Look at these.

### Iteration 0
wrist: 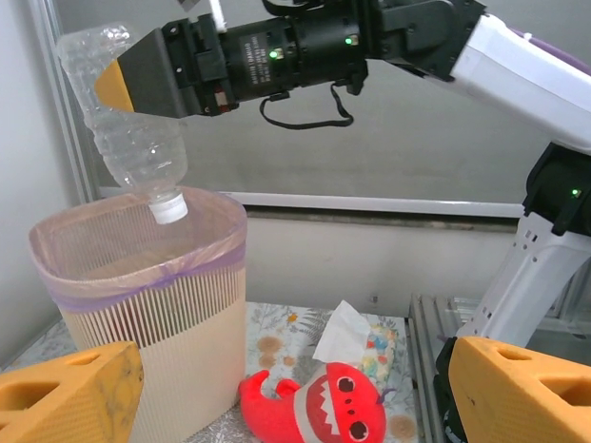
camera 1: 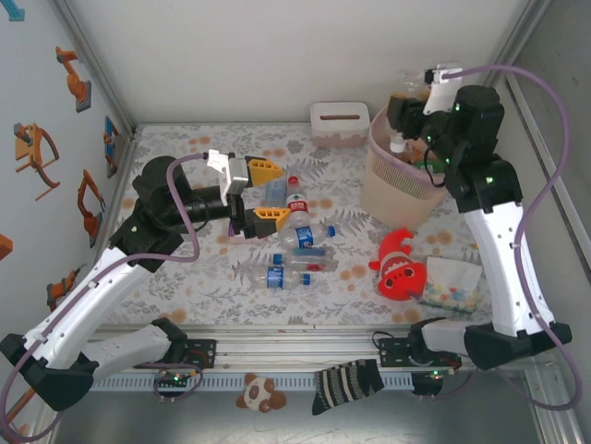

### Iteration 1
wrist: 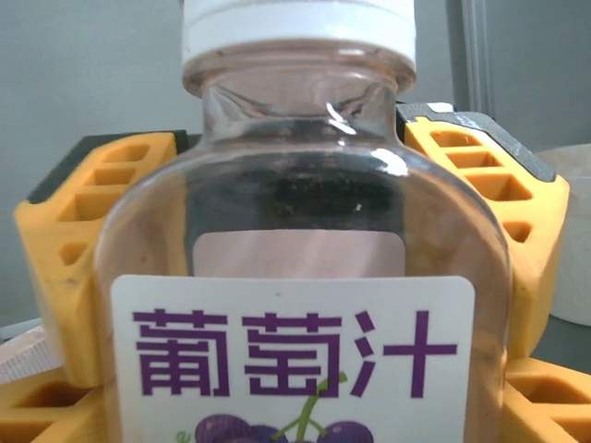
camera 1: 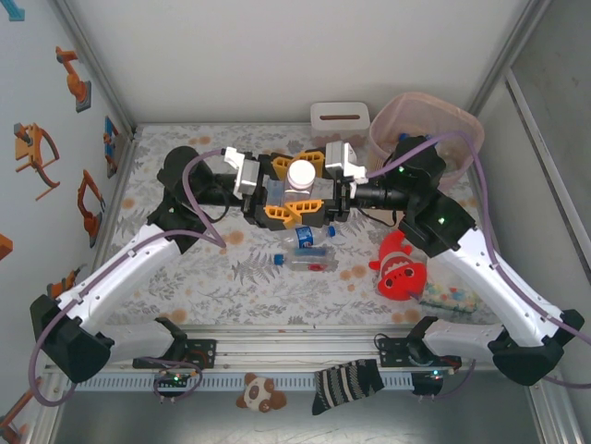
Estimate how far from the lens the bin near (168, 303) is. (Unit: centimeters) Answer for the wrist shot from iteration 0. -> 41.7 cm.
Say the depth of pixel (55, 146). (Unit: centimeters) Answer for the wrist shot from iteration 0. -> 80.1 cm.
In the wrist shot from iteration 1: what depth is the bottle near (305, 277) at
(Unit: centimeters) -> 5.1 cm.
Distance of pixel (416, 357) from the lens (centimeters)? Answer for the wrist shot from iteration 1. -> 5.2 cm.
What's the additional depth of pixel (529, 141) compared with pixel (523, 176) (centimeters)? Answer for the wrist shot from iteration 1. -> 70.6 cm.
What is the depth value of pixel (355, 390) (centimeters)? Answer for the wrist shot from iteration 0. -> 49.6 cm.
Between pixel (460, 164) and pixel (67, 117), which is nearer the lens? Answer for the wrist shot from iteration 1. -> Pixel (460, 164).
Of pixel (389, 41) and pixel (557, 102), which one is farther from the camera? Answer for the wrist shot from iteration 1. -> Pixel (557, 102).
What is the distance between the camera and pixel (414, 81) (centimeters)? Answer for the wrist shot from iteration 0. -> 68.6 cm.
